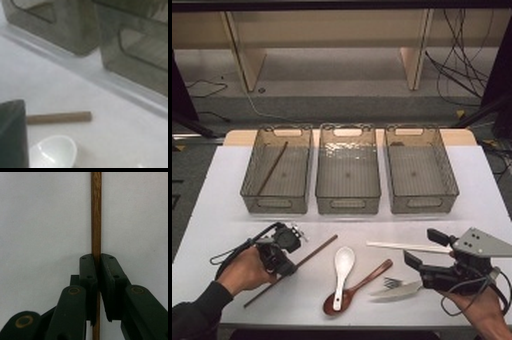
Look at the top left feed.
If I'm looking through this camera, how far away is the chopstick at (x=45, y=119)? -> roughly 0.336 m
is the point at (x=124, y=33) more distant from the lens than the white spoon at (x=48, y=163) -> yes
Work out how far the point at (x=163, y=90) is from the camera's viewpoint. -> roughly 0.331 m
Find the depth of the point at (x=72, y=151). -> roughly 0.274 m
